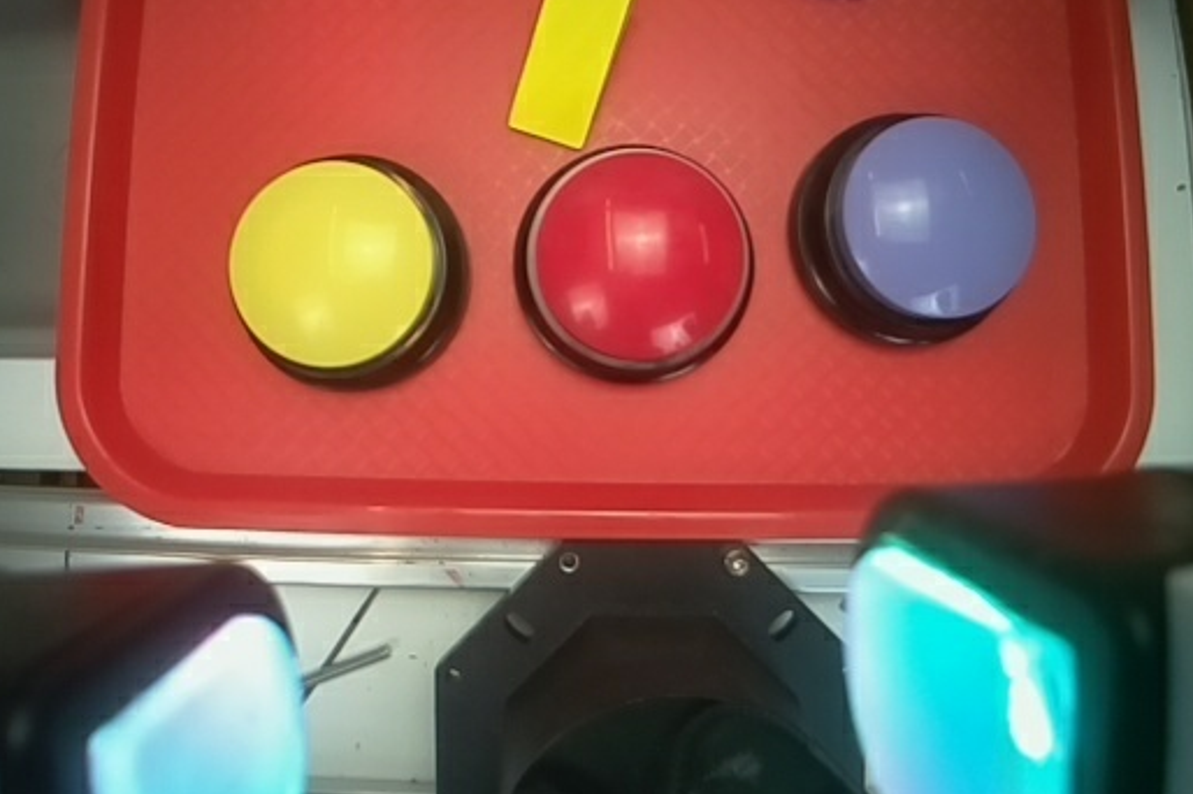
What's the actual width across the red button at (x=637, y=258) (centimetres)? 8.0 centimetres.
How far should the jaws open to grab the yellow button at (x=340, y=268) (centimetres)? 7.3 centimetres.
will need to grip the lavender-blue button at (x=920, y=221), how wide is it
I need it in centimetres. 7.5 centimetres.
Estimate the real-world distance between the yellow wedge at (x=574, y=47) and the yellow button at (x=340, y=268). I need it in centimetres. 11.8 centimetres.
